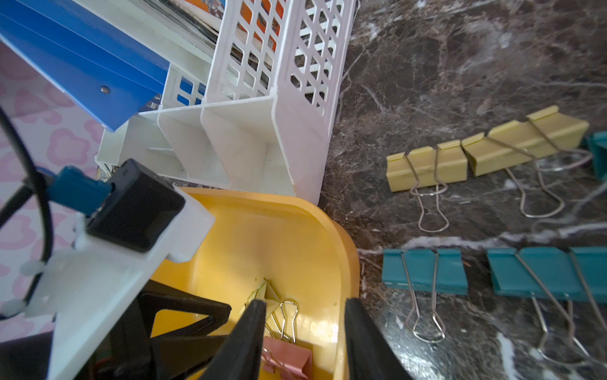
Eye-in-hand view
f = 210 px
Question: Is the gap between the fingertips and the yellow clip at [490, 156] smaller than 36 cm?
Answer: Yes.

Question: Is the gap between the fingertips and the tall cream file organiser at [247, 139] smaller than 30 cm?
Answer: Yes.

Question: Is the gap between the fingertips and the blue clip at [452, 282] smaller than 4 cm?
Answer: No.

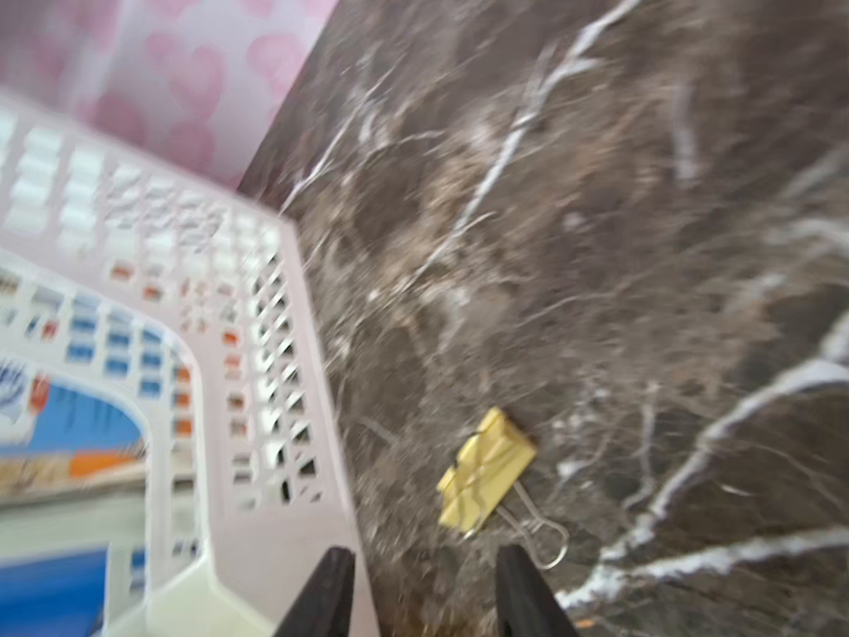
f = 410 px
Question: Is the gap between the fingertips and the yellow clip at [496, 452] smaller than 20 cm?
Answer: Yes.

